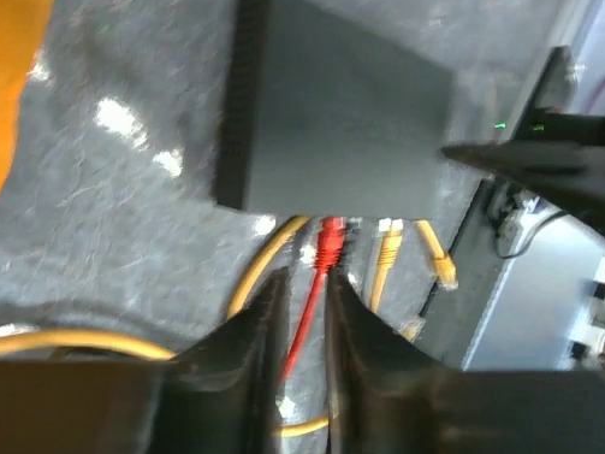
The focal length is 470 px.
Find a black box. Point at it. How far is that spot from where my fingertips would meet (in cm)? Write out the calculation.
Where the fingertips would meet: at (305, 277), depth ≈ 14.9 cm
Black box: at (340, 108), depth ≈ 24.1 cm
Forward = object depth - fingertip depth = 24.1 - 14.9 = 9.2 cm
Right of the fingertips ≈ 1.7 cm
Down from the fingertips ≈ -7.5 cm
Total distance = √(forward² + right² + down²) = √(9.2² + 1.7² + (-7.5)²) = 12.0 cm
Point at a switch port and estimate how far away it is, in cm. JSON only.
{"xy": [331, 212], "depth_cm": 25.0}
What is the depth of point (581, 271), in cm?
73.7
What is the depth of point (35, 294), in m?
0.181
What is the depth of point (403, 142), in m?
0.283
